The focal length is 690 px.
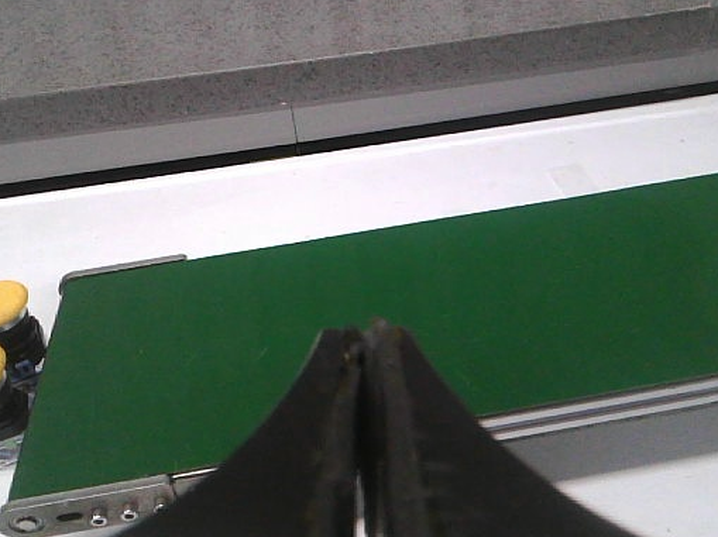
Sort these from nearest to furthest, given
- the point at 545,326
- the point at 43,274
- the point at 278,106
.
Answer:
the point at 545,326, the point at 43,274, the point at 278,106

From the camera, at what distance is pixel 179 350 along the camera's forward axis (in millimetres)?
388

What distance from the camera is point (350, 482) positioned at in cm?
8.4

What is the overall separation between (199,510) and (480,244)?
1.233ft

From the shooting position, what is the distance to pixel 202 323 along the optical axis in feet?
1.319

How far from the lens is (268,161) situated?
635 mm

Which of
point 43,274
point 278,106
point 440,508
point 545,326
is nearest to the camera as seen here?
point 440,508

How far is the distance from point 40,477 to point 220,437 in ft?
0.277

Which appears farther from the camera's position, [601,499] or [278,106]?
[278,106]

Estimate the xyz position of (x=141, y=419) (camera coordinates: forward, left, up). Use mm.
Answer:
(357, 109, -75)

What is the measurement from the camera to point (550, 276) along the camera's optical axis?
0.405m

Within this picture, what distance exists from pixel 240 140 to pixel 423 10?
206 mm

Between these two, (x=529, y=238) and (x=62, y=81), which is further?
(x=62, y=81)

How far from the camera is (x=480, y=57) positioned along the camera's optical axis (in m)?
0.588

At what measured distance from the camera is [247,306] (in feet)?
1.339

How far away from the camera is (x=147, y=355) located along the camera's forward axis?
388 millimetres

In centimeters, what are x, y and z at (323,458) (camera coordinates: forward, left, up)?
(7.8, 0.4, -2.1)

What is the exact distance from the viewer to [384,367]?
0.101 m

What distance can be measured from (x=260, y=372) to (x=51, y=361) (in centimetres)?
11.9

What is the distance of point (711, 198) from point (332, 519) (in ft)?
1.459

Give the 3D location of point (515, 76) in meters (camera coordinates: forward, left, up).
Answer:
(0.609, -0.140, 0.172)

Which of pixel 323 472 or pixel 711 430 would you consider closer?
pixel 323 472

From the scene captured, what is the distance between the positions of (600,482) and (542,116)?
0.374m
